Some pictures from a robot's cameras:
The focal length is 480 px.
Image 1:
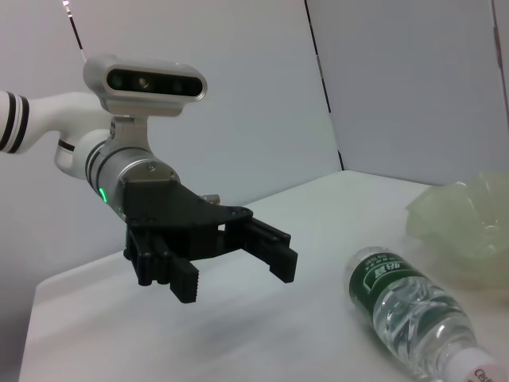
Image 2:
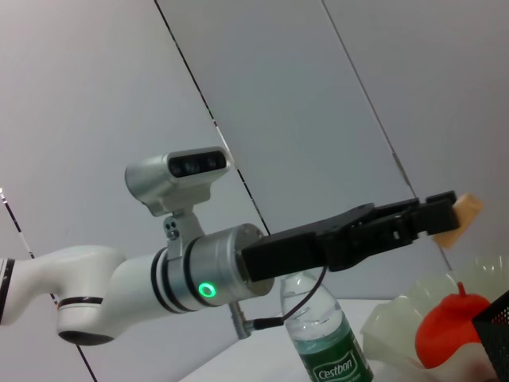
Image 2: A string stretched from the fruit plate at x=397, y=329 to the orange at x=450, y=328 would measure 0.106 m.
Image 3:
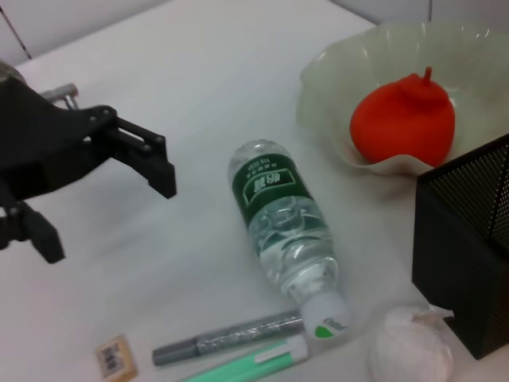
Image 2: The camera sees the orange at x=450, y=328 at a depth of 0.449 m.
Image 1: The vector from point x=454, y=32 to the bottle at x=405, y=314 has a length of 0.418 m.
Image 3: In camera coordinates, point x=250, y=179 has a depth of 0.385 m.
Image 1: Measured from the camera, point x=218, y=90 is 0.867 m away.
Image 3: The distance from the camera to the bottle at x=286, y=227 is 0.346 m.
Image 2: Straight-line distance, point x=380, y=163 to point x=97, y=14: 0.613 m.
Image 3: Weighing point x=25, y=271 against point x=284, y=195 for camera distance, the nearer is point x=284, y=195.
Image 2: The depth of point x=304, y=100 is 0.728 m.
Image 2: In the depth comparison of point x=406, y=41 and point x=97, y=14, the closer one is point x=406, y=41.
